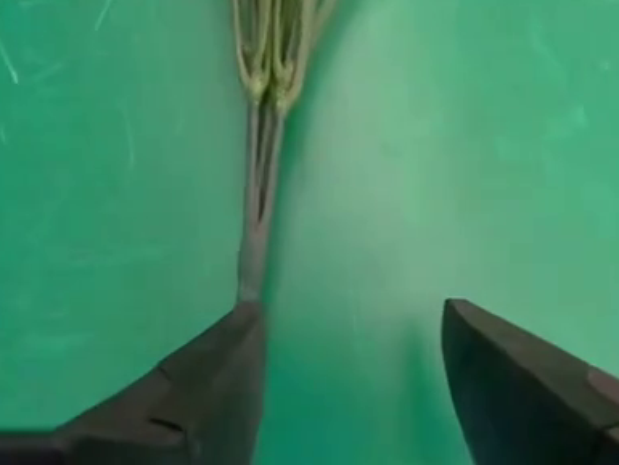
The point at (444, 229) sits 5.0 inches from the camera.
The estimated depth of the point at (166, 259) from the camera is 4.9 inches.
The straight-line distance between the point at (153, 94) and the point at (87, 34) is 1.0 inches.
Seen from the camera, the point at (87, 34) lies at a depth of 5.3 inches.
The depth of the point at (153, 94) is 5.2 inches.
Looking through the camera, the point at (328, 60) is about 5.2 inches away.
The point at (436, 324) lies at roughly 4.7 inches from the camera.
